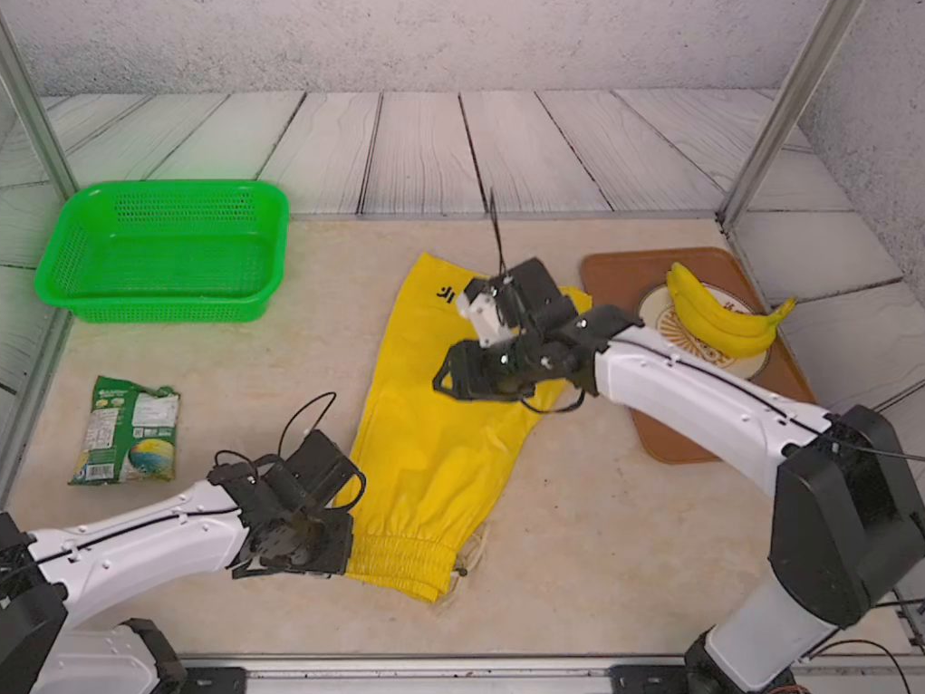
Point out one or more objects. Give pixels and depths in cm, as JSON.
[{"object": "green snack packet", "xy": [132, 431], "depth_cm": 93.6}, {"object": "green plastic basket", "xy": [113, 251], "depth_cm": 118.0}]
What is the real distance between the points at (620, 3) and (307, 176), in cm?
56.1
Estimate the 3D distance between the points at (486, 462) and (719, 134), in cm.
69.7
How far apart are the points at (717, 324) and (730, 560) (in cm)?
33.0
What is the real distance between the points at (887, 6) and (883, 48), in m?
0.05
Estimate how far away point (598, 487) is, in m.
0.91
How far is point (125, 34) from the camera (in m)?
1.00
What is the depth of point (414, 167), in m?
1.19
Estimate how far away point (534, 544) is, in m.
0.86
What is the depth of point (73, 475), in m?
0.91
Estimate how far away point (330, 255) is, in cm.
118.6
